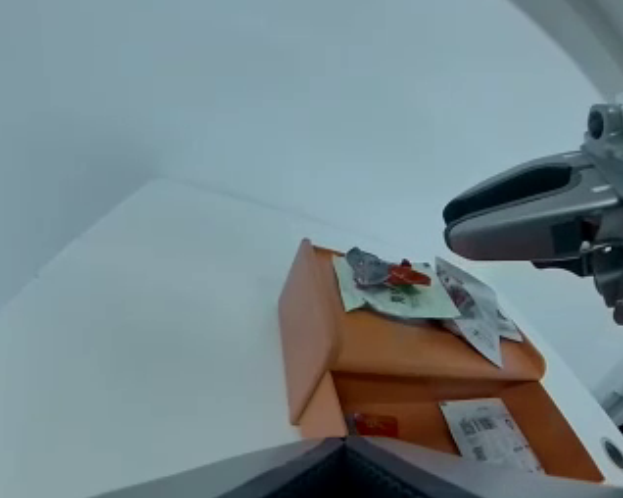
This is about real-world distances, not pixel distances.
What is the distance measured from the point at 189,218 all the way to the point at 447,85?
50.9 centimetres

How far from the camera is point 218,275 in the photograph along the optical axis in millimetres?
321

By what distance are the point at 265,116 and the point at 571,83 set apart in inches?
26.56

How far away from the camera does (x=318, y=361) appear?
0.172m

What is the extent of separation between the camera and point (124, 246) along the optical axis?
0.306 meters

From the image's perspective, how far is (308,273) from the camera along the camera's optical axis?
233 millimetres

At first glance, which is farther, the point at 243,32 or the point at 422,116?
the point at 422,116

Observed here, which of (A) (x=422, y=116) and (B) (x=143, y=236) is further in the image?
(A) (x=422, y=116)

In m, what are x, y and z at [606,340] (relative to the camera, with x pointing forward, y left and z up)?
(0.950, -1.376, -0.379)

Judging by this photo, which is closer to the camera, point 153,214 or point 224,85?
point 153,214

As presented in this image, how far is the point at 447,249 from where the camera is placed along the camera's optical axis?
2.153 ft

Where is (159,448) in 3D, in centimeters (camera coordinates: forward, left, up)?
(14.4, 9.5, -11.5)

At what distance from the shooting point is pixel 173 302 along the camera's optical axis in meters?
0.260

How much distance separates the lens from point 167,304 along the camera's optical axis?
254 mm

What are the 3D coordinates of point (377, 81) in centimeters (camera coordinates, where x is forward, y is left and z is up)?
(49.3, -11.0, 30.0)

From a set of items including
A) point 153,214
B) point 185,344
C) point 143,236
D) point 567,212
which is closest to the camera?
point 567,212

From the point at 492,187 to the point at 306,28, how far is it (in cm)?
43.1

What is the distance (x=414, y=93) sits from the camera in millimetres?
505

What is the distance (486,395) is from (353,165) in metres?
0.447

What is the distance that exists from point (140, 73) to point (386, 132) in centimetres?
44.3

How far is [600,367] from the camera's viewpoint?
3.066 ft

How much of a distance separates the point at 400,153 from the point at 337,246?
0.731ft

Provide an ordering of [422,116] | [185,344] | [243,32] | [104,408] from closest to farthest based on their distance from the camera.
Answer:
[104,408]
[185,344]
[243,32]
[422,116]
